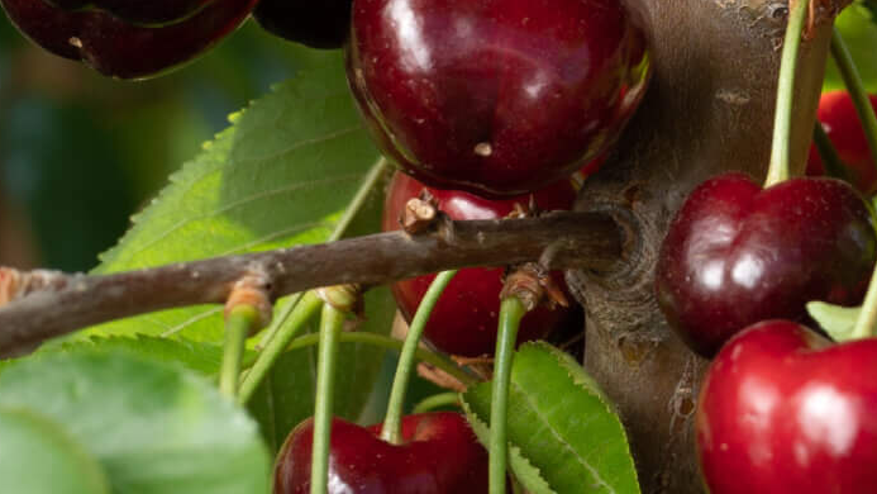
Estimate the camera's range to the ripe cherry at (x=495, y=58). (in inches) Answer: Roughly 16.0in from the viewpoint.
